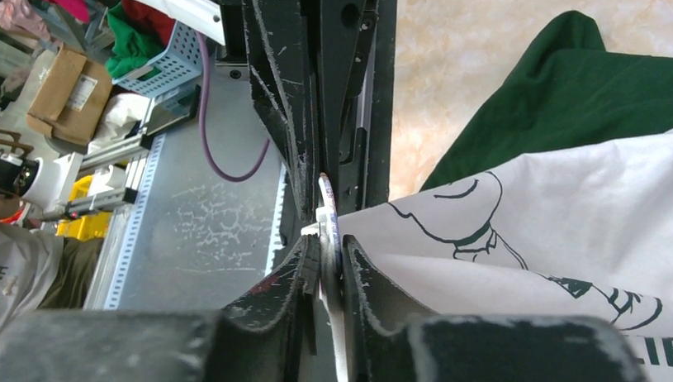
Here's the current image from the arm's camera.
Query: In terms of distance from the camera, does point (248, 40) exceed point (646, 36)? True or false?
Result: False
Query: Would you say point (604, 51) or point (665, 120) is farther from the camera?
Result: Point (604, 51)
Query: Taking depth into account, what's the distance between point (646, 36) and point (64, 96)?
Result: 146.4 centimeters
Query: Estimate the distance that separates point (546, 131) and point (604, 51).
Result: 8.3 centimeters
Query: If I'm looking through this camera, how far away is point (546, 131)?
Result: 32.8 centimeters
Query: Estimate the true distance between point (248, 40) and point (665, 120).
Result: 30.4 centimeters
Query: farther from camera: point (64, 96) than point (485, 144)? True or false?
Result: True
